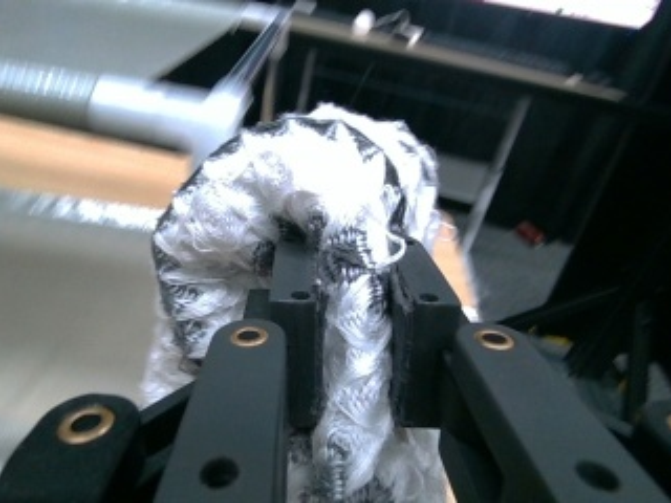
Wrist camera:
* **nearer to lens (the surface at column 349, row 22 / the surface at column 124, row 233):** The surface at column 124, row 233
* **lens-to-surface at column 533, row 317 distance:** 131 centimeters
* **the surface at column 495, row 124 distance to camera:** 165 centimeters
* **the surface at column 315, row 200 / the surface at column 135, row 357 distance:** 24 centimeters
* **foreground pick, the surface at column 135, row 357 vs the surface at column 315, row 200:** The surface at column 315, row 200
